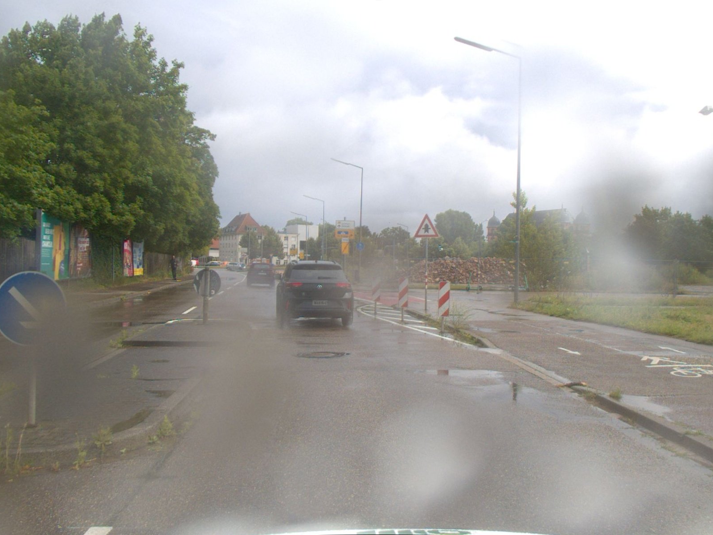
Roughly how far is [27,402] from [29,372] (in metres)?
0.29

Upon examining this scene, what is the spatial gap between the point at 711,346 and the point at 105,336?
33.8ft

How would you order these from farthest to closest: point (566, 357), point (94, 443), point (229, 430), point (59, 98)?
point (59, 98) → point (566, 357) → point (229, 430) → point (94, 443)

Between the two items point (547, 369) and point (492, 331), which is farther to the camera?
point (492, 331)

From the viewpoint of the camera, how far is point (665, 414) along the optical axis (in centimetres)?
689

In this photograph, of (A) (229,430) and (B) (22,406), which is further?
(A) (229,430)

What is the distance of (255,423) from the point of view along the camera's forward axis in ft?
22.7

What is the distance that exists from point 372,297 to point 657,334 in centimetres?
970

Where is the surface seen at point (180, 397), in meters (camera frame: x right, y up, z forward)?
(-1.66, -1.17, 6.84)

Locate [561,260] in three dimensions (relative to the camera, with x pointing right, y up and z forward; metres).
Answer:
(13.54, 0.47, 47.16)

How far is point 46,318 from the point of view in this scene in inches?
237

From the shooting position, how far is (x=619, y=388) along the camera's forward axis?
8.21 meters

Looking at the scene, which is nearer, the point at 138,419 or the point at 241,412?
the point at 138,419

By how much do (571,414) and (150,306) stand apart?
4269 mm

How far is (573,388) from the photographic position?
29.2 feet

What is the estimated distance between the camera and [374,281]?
74.0 ft

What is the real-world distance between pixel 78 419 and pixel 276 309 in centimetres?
1052

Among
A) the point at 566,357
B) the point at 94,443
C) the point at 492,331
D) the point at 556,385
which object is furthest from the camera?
the point at 492,331

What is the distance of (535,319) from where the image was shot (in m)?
18.3

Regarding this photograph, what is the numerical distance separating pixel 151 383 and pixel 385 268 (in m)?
16.7

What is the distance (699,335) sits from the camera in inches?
535

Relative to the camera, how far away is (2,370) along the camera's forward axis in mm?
6038

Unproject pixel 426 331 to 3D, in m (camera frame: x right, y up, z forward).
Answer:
(1.59, -1.37, 16.36)
